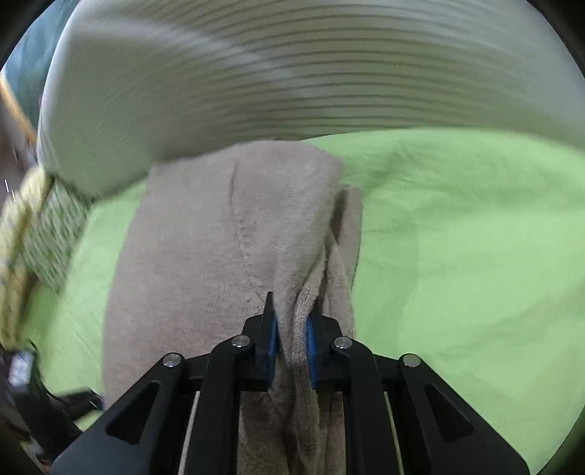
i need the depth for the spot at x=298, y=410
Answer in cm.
I'd say 8.7cm.
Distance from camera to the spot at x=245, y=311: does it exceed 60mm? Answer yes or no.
Yes.
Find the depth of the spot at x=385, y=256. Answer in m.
0.133m or so.
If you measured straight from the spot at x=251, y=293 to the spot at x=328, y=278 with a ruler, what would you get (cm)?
Roughly 4.5cm in a straight line.
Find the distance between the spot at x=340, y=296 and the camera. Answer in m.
Close to 0.118m.
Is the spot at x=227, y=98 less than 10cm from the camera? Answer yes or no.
No.
